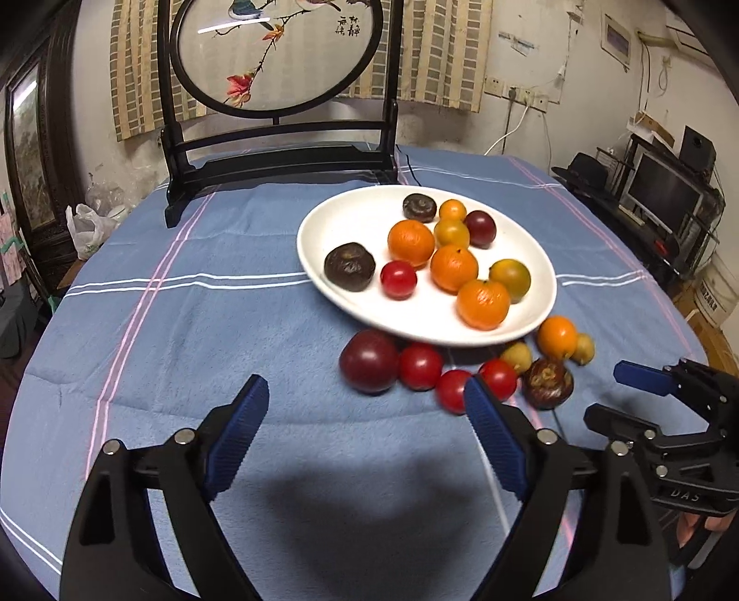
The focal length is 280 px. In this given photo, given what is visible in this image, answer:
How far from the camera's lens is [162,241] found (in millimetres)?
300

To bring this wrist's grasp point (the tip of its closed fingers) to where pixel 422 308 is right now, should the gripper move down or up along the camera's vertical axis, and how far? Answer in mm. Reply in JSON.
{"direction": "up", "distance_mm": 31}

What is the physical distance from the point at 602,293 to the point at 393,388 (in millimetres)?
308

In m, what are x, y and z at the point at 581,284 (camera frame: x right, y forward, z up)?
(0.271, 0.281, 0.025)

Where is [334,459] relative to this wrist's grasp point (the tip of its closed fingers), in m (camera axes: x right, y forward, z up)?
(-0.019, 0.021, -0.058)

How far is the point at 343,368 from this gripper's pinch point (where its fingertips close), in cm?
4.3

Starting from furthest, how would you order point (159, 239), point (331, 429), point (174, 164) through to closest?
point (174, 164) > point (159, 239) > point (331, 429)

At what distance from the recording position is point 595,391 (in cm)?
18.0

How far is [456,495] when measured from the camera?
5.34 inches

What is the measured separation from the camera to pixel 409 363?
0.180m

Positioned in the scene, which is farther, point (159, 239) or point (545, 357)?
point (159, 239)

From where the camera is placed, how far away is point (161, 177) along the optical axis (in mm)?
912

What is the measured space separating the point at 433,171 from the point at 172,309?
0.489 m

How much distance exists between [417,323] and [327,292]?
76mm

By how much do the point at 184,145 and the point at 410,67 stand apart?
839 mm

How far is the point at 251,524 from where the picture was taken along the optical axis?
116mm

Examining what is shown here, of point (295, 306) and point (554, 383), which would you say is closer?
point (554, 383)

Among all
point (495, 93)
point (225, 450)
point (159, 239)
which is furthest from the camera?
point (495, 93)

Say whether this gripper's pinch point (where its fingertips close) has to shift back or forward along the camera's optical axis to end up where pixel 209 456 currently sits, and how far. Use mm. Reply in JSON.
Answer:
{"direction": "back", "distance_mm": 67}

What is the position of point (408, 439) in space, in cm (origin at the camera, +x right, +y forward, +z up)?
(2.7, 16.3, -8.5)

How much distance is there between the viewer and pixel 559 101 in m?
0.833

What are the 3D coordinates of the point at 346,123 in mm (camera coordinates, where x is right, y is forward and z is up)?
(-29, 359, 268)

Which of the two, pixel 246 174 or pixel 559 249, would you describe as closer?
pixel 559 249

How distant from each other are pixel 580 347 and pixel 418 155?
516 mm

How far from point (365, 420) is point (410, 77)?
3.467 ft

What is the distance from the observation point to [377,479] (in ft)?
0.471

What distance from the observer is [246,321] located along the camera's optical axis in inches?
8.73
